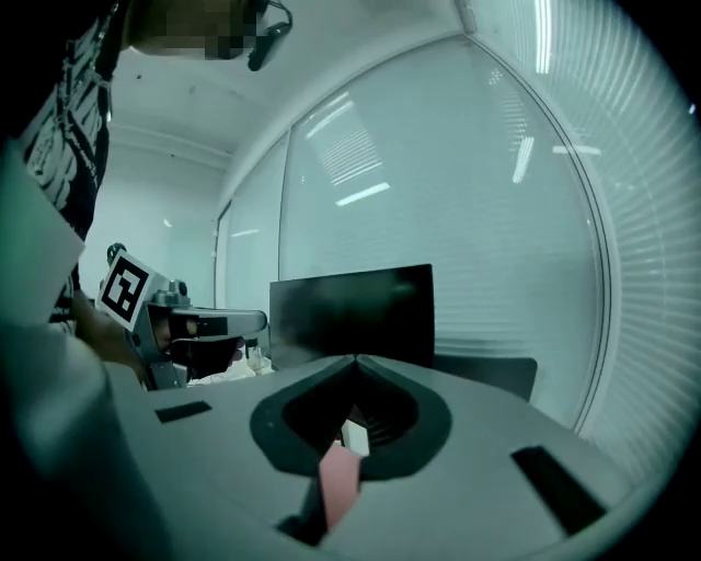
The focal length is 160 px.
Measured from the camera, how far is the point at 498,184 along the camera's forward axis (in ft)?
1.075

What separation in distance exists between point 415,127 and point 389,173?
212 mm

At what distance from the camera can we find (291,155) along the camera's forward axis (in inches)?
36.63

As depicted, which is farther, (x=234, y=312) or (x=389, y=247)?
(x=389, y=247)

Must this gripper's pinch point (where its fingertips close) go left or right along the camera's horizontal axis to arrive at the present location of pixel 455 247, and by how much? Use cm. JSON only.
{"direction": "right", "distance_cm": 28.0}

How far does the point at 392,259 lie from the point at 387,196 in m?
0.218

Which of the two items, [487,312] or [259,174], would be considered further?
[259,174]

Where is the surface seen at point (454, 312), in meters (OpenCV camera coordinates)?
(0.270, 0.103, 0.404)

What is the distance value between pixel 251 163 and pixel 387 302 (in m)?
2.088

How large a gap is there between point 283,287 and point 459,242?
584 millimetres

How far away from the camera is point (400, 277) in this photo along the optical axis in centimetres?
30.1

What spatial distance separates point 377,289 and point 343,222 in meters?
0.397

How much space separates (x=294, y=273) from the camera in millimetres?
811

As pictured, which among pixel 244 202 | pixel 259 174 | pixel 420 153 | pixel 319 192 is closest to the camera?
pixel 420 153

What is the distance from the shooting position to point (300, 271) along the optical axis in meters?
0.780

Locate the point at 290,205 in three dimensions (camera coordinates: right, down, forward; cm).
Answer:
(-36.1, -39.6, 87.0)

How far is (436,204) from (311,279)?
42.6 cm

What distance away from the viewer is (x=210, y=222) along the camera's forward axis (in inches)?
87.41

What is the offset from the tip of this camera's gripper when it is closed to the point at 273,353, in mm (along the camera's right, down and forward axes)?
(-322, 267, 492)

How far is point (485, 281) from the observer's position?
14.05 inches

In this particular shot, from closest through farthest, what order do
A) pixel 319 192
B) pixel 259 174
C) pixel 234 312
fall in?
pixel 234 312, pixel 319 192, pixel 259 174

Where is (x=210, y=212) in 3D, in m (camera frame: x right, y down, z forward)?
(-2.484, -1.089, 2.239)

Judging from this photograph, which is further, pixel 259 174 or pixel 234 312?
pixel 259 174

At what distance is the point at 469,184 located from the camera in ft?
1.236

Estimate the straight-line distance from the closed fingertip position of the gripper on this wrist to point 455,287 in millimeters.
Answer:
409

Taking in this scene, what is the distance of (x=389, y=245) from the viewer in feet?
1.710

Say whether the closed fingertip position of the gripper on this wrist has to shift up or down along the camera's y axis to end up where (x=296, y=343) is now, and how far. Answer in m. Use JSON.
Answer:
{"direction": "down", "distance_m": 0.168}
